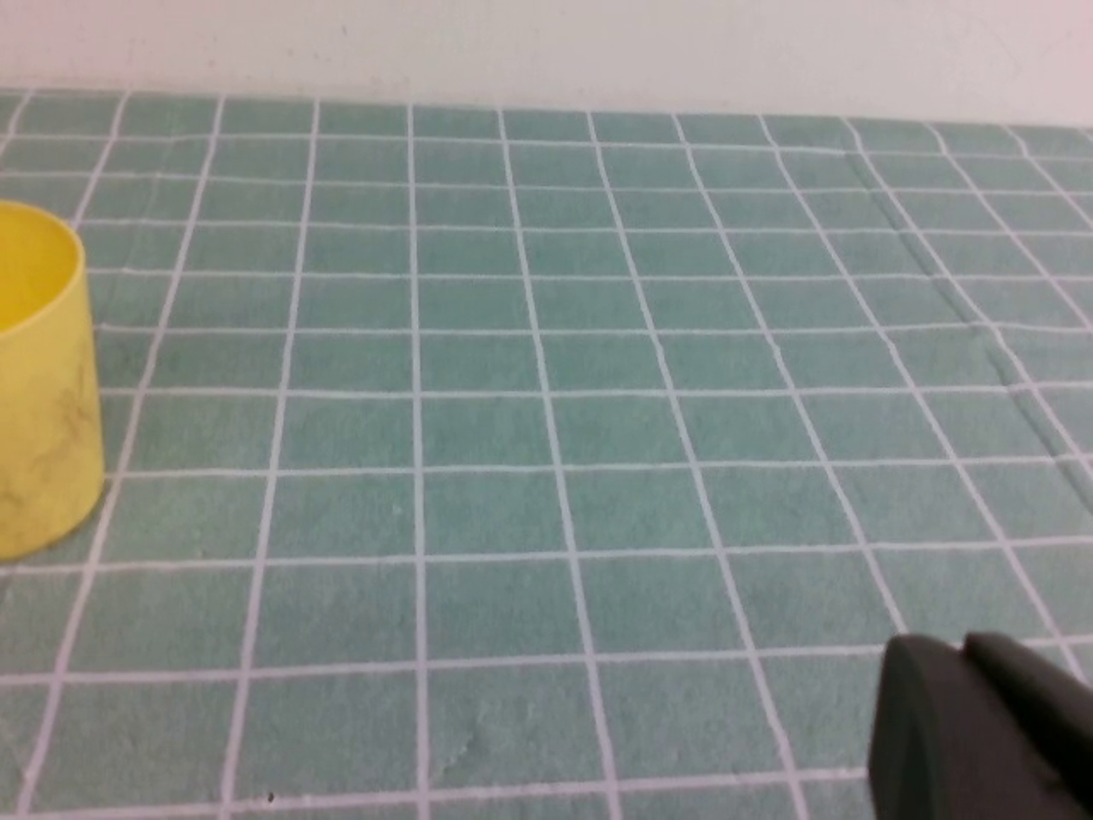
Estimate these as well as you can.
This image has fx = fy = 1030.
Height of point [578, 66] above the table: 2 centimetres
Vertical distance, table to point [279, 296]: 0 centimetres
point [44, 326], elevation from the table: 8 centimetres
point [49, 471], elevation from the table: 3 centimetres
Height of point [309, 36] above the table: 3 centimetres
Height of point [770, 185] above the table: 0 centimetres
